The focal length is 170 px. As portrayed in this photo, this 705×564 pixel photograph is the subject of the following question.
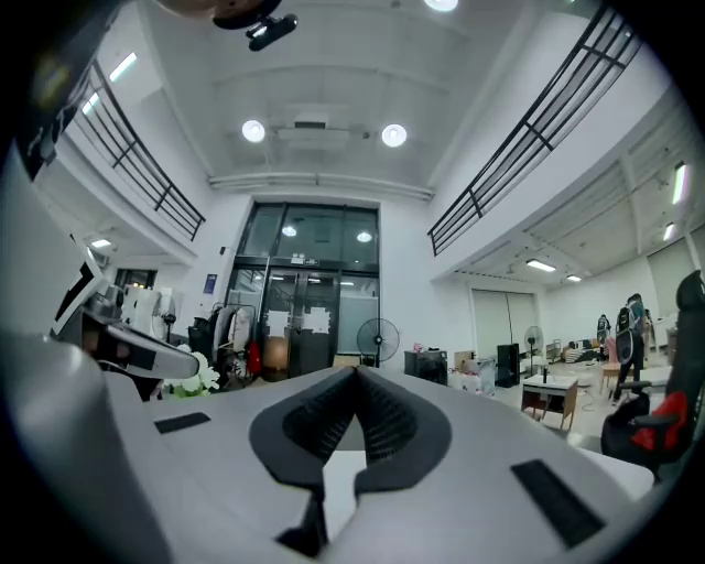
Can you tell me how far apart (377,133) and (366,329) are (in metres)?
5.069

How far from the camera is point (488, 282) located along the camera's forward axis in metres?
4.304

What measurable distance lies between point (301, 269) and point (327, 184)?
2.553 metres

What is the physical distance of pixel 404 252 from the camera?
164.06 inches

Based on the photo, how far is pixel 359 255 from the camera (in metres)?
4.400

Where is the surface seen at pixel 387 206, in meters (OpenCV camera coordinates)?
(0.872, -2.341, 4.553)

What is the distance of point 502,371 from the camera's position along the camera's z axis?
3277 millimetres

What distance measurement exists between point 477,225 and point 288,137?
469.8cm

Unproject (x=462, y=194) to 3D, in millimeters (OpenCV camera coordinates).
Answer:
(2232, -1975, 2959)

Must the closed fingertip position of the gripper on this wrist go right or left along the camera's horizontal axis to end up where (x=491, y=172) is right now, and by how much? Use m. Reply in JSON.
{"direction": "right", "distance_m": 2.449}

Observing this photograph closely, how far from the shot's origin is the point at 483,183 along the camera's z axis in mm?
2399

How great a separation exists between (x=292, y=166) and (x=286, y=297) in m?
4.007

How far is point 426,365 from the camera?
8.671 feet

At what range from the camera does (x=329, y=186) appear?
4.418 metres

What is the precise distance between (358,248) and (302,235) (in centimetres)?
159.5

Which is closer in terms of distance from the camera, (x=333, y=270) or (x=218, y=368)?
(x=218, y=368)

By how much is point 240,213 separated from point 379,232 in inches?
155.10

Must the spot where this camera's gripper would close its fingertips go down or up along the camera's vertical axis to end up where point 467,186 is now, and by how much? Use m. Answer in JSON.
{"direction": "up", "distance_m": 2.120}

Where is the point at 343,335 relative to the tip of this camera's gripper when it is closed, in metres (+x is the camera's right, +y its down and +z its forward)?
(-0.312, 1.047, 3.603)

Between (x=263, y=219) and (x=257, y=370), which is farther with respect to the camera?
(x=263, y=219)

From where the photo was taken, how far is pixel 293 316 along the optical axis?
3.668 m

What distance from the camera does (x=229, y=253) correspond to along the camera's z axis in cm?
355.6

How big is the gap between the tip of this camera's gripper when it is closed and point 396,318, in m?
3.715

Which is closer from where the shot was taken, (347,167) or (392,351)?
(392,351)

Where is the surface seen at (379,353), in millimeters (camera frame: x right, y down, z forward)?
(466, 1385, 3360)
